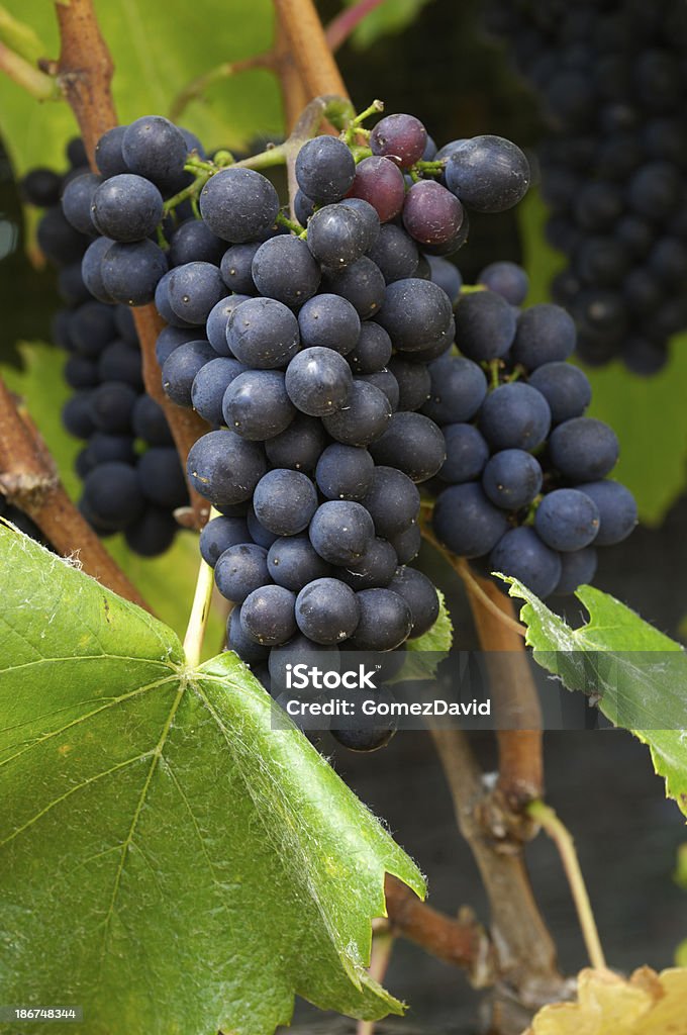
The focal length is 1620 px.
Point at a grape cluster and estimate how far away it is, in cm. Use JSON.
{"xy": [303, 363], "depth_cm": 31.3}
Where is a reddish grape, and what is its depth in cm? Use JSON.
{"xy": [380, 186], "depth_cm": 32.8}
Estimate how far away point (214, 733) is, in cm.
33.3
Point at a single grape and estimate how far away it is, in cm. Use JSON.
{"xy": [487, 174], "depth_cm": 33.2}
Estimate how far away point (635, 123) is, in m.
0.551
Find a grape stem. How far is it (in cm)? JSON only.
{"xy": [573, 877], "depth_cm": 41.2}
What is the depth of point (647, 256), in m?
0.555
